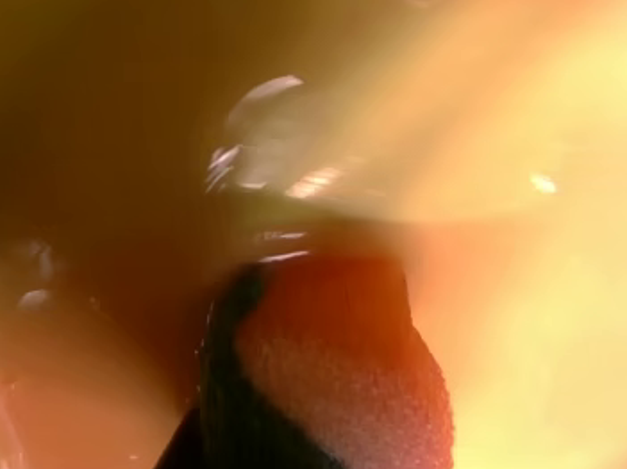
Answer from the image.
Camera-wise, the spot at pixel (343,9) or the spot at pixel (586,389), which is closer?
the spot at pixel (343,9)
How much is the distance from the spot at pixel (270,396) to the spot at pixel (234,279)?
1.8 centimetres
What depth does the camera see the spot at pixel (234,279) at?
8.2 centimetres
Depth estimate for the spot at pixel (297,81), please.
6.9 centimetres
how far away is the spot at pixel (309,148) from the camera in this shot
7.5 centimetres
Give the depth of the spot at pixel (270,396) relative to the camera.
7.4 centimetres
